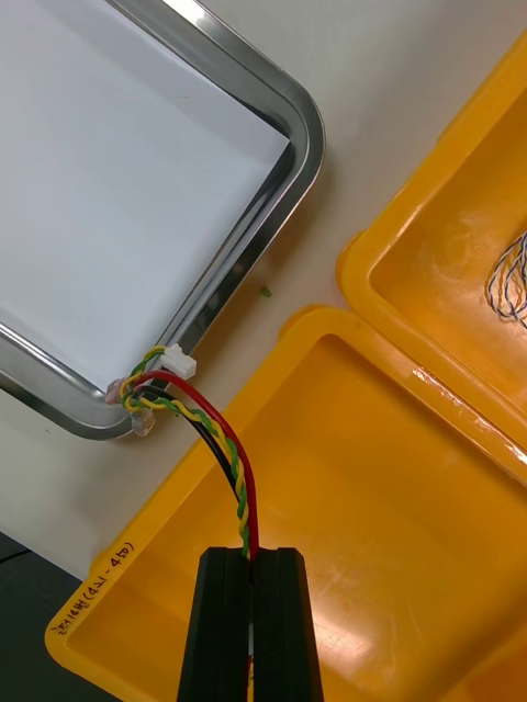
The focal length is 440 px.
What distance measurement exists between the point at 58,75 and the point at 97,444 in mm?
250

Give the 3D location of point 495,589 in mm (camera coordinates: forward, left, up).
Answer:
(349, -197, -195)

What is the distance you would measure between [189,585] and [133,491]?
0.096 meters

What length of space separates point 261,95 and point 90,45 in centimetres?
11.1

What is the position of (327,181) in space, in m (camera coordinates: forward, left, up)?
(0.280, -0.048, 0.110)

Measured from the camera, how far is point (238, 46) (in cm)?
23.2

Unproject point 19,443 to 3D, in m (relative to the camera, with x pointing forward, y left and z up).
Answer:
(0.331, 0.181, -0.072)

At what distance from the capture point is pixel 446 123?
26.8 centimetres

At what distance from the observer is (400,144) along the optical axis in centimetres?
27.3

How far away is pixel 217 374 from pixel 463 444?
18.8 centimetres

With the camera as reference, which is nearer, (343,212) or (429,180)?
(429,180)

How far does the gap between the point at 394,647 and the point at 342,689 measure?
0.197 feet

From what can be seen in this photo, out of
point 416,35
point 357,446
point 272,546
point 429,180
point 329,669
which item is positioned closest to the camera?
point 429,180

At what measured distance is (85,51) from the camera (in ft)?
0.855

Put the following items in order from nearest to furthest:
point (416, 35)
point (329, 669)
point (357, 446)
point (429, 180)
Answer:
1. point (429, 180)
2. point (416, 35)
3. point (357, 446)
4. point (329, 669)

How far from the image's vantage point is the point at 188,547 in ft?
1.140

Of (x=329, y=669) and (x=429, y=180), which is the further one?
(x=329, y=669)

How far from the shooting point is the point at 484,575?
346mm

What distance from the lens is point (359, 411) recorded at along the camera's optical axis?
0.314 metres

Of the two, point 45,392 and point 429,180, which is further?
point 45,392

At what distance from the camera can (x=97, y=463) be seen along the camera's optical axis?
13.09 inches

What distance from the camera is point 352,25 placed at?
0.844ft
